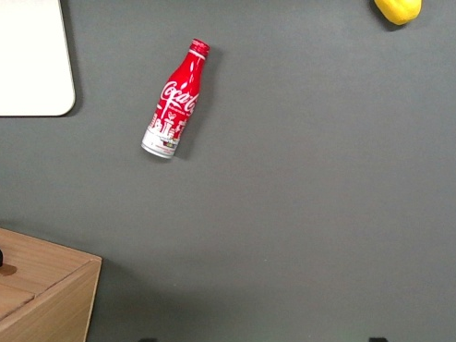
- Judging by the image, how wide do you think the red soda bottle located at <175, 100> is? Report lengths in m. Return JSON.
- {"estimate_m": 0.056}
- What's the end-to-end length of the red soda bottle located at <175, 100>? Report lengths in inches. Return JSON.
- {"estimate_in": 7.6}
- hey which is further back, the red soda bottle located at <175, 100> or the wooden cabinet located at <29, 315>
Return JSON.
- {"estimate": "red soda bottle"}
